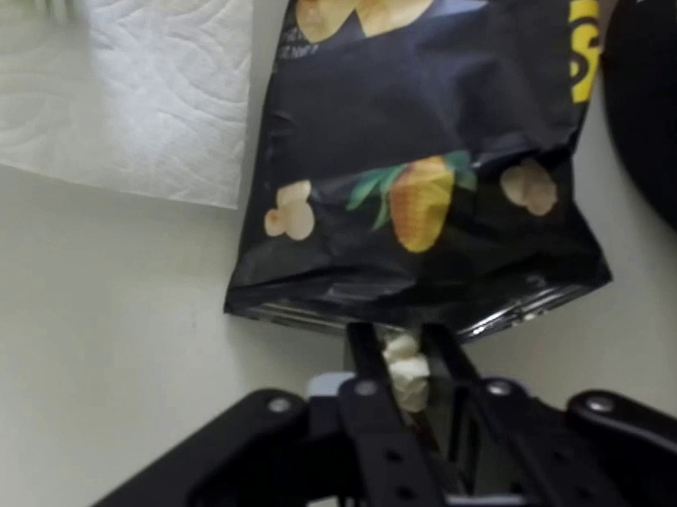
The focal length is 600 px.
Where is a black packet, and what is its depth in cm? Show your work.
Position in the image: (414, 228)
Edge pixels: (255, 169), (571, 169)
Span in the image = 571 - 255 = 316 px
True span ~ 8.9 cm
Distance from the camera = focal length * true span / span in the image = 600 * 8.9 / 316 = 16.9 cm
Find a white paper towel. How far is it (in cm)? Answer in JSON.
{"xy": [97, 101], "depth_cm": 18.0}
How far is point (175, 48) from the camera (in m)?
0.190
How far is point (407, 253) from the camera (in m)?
0.155
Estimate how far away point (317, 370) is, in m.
0.196
